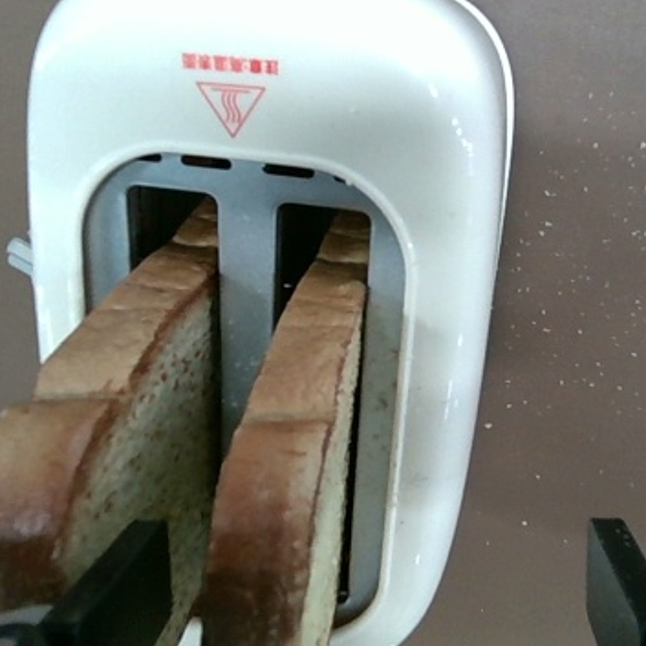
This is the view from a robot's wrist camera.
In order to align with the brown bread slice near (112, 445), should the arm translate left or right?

Left

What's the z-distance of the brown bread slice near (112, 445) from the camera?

15 cm

